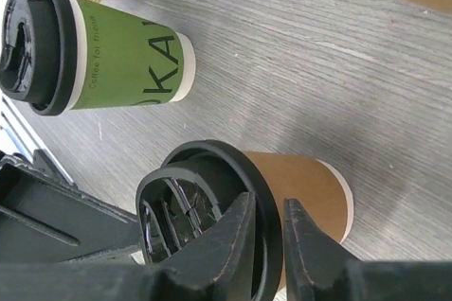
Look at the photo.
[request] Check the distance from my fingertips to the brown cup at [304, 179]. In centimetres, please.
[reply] 4.4
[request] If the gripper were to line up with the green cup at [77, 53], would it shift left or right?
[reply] left
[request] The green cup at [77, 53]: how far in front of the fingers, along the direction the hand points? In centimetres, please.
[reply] 11.7
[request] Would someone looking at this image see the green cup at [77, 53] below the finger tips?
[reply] no
